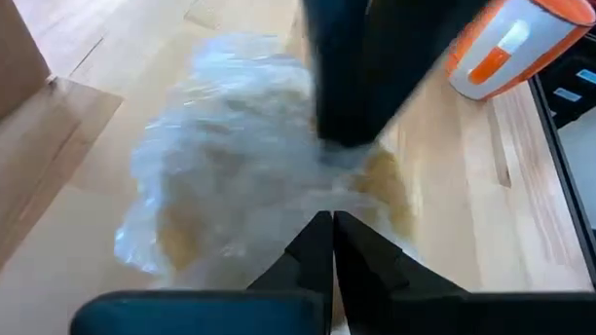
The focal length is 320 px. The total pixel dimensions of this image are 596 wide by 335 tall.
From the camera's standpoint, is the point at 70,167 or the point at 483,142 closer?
the point at 70,167

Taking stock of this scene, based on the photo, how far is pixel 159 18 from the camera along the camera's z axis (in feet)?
0.822

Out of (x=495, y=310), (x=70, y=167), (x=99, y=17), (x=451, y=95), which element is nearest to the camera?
(x=495, y=310)

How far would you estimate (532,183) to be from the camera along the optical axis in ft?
0.890

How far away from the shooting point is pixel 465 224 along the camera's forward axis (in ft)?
0.765

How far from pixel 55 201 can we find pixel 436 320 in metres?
0.199

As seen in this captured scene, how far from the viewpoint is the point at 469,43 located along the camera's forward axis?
280 millimetres

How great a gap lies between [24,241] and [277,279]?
167 mm

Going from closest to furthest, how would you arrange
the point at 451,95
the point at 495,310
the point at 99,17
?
the point at 495,310
the point at 99,17
the point at 451,95

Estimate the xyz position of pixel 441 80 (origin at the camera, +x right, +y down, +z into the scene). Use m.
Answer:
(0.142, -0.086, 0.308)

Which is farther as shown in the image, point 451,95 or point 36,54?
point 451,95

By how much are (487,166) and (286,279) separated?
265mm

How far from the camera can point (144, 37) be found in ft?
0.780

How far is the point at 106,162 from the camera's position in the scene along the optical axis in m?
0.188

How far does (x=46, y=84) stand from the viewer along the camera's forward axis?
201 millimetres

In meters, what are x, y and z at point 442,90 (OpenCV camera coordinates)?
(0.139, -0.075, 0.301)

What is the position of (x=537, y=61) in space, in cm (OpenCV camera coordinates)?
(20.4, -9.0, 26.4)

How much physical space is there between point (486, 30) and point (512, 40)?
22mm

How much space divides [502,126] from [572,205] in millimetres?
91

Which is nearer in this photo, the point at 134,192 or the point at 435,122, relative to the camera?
the point at 134,192

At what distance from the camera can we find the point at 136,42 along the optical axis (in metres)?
0.234

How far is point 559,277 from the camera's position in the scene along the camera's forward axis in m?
0.233

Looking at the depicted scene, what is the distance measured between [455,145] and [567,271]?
0.416ft
